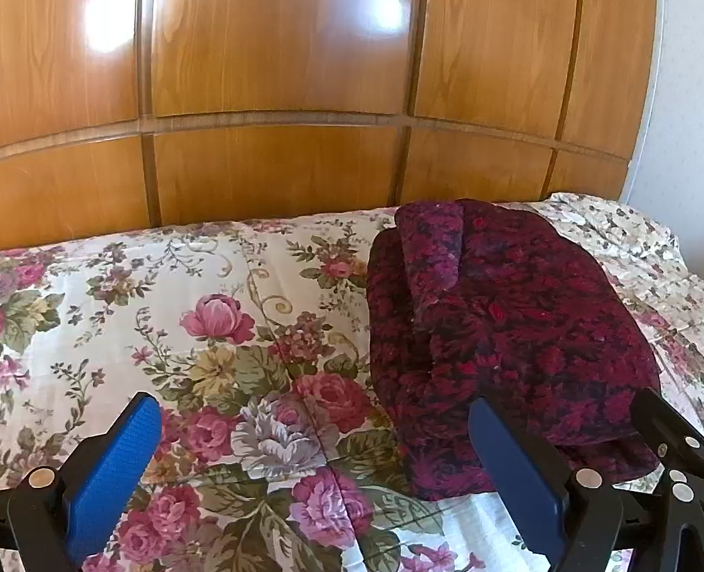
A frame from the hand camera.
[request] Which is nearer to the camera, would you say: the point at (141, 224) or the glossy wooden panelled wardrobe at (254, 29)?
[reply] The glossy wooden panelled wardrobe at (254, 29).
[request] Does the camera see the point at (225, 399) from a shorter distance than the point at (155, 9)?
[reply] Yes.
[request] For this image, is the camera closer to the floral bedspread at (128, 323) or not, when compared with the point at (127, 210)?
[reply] Yes.
